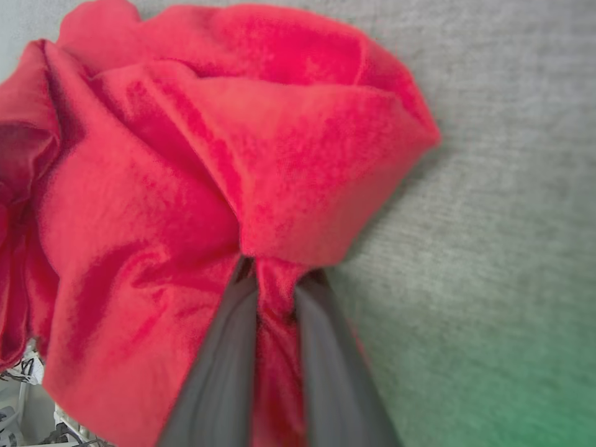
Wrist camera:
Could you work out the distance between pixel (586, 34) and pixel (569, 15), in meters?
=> 0.005 meters
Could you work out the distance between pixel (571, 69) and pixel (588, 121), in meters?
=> 0.010 meters
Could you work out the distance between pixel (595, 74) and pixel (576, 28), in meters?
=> 0.009 meters
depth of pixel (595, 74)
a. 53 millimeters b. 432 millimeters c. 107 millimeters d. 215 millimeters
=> a
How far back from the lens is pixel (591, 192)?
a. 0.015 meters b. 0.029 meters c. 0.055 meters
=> c
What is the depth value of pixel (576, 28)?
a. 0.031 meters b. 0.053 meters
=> b
